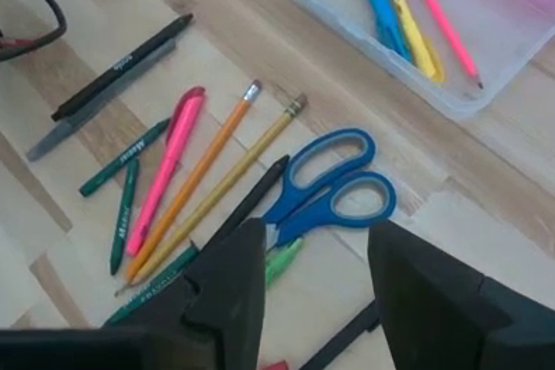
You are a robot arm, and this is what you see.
<question>After mirroring the image top-to-bottom, which would appear higher, the blue scissors located at (x=299, y=211) or the blue pen located at (x=391, y=37)?</question>
<answer>The blue scissors</answer>
<question>From which side of the photo should a sideways-moving cover start so that the yellow highlighter located at (x=425, y=55) stays visible longer than the black pen located at (x=79, y=100), right or left?</question>
<answer>Left</answer>
<question>If a zoomed-in crop is centered on the yellow highlighter located at (x=425, y=55) and I want it on the black pen located at (x=79, y=100) instead, which way do I slide the crop, right or left?</question>
<answer>Left</answer>
<question>Looking at a see-through print of this image from the printed side, is the blue pen located at (x=391, y=37) to the left or right of the blue scissors located at (x=299, y=211)?</question>
<answer>Right</answer>
<question>Placing cropped thumbnails of the blue pen located at (x=391, y=37) and the blue scissors located at (x=299, y=211) side by side in their original left-to-right order, which would be at the left end, the blue scissors located at (x=299, y=211) or the blue pen located at (x=391, y=37)?</question>
<answer>The blue scissors</answer>
